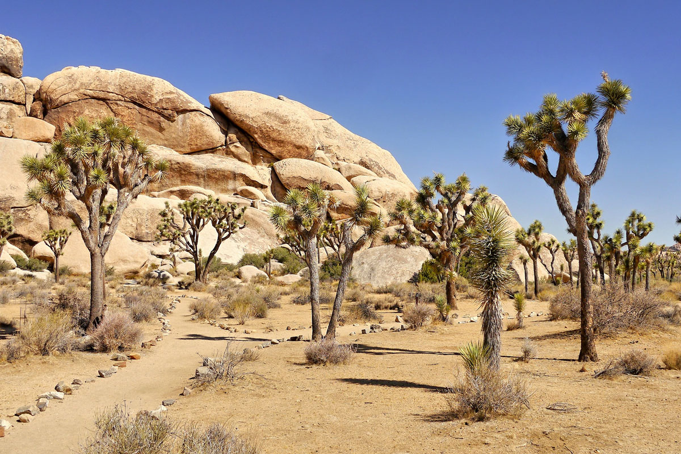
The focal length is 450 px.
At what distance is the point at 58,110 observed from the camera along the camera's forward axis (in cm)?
4744

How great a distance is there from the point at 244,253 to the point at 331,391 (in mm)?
38813

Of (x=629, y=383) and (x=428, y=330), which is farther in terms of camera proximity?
(x=428, y=330)

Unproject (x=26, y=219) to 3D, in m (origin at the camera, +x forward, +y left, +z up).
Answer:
(38.16, 26.30, 0.64)

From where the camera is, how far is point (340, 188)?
179ft

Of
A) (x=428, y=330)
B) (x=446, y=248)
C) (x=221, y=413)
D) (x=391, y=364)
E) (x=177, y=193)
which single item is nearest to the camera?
(x=221, y=413)

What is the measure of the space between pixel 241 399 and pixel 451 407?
341cm

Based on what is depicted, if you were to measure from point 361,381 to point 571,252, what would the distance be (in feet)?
110

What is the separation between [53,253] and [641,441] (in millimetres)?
38218

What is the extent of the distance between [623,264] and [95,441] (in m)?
31.9

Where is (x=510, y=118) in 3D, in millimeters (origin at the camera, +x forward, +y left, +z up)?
(11688, -4367, 2777)

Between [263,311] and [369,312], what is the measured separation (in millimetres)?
4454

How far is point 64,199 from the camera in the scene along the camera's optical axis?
41.3 ft

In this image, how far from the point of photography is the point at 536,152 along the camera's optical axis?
10.6 meters

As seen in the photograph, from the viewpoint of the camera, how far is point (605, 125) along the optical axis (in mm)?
10281

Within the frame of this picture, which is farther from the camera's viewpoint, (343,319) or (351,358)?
(343,319)

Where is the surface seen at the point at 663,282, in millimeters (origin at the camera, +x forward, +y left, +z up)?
(37344, -26484, -4542)

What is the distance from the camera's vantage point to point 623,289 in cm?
1515

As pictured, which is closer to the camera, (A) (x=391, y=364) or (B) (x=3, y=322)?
(A) (x=391, y=364)

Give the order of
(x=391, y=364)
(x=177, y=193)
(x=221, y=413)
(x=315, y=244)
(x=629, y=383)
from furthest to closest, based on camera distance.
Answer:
(x=177, y=193) → (x=315, y=244) → (x=391, y=364) → (x=629, y=383) → (x=221, y=413)

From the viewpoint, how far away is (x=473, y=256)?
9.28 metres

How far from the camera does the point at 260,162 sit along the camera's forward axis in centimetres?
5675

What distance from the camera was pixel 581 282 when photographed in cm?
985
